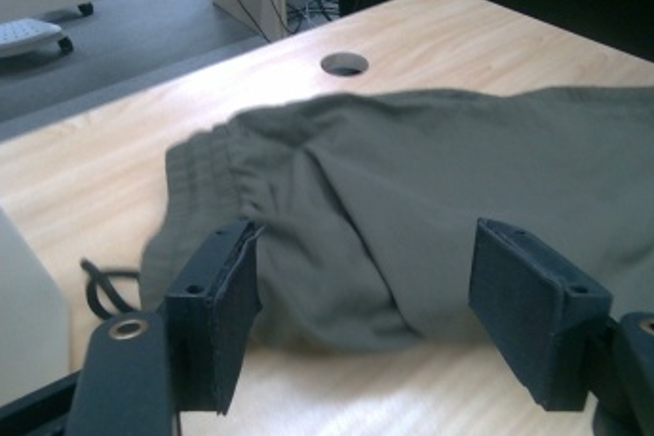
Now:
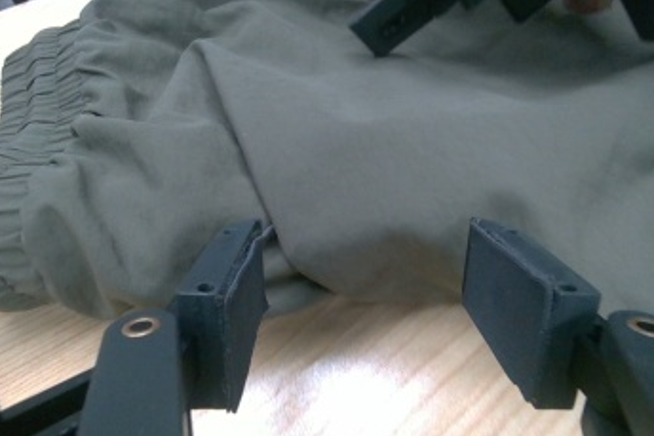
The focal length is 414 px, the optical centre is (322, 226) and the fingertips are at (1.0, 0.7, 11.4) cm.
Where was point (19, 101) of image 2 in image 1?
[185, 188]
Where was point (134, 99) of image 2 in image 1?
[273, 191]
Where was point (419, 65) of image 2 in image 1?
[471, 171]
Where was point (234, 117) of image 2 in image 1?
[347, 205]
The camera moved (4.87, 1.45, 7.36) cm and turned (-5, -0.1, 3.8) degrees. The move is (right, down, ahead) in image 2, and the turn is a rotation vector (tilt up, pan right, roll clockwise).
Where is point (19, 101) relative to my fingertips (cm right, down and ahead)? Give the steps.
Same point in image 1: (185, 188)
Lens distortion: small
Corrected for the turn = (185, 188) rotated by (5, 0.1, -3.8) degrees = (181, 161)
Shift in x = 181 − 19 = 162 px
Pixels from centre = 181 − 322 = -141 px
Depth = (focal length × move right − pixels from centre × move ahead) / shift = (414 × 4.87 − (-141) × 7.36) / 162 = (2016.18 − (-1037.76)) / 162 = 3053.94 / 162 = 18.9 cm
Right of the camera ≈ -14.0 cm
Down from the camera ≈ -5.8 cm
Offset = (right, down, depth) − fingertips = (-14.0, -5.8, 18.9) − (1.0, 0.7, 11.4) = (-15.0, -6.5, 7.5) cm
Between the fingers? no
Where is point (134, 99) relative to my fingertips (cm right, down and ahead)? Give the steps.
Same point in image 1: (273, 191)
Lens distortion: small
Corrected for the turn = (273, 191) rotated by (5, 0.1, -3.8) degrees = (270, 158)
Shift in x = 270 − 134 = 136 px
Pixels from centre = 270 − 322 = -52 px
Depth = (focal length × move right − pixels from centre × move ahead) / shift = (414 × 4.87 − (-52) × 7.36) / 136 = (2016.18 − (-382.72)) / 136 = 2398.9 / 136 = 17.6 cm
Right of the camera = (x − centre x) × depth / focal length = (134 − 322) × 17.6 / 414 = -8.0 cm
Down from the camera = (y − centre y) × depth / focal length = (99 − 226) × 17.6 / 414 = -5.4 cm
Offset = (right, down, depth) − fingertips = (-8.0, -5.4, 17.6) − (1.0, 0.7, 11.4) = (-9.0, -6.1, 6.2) cm
Between the fingers? no
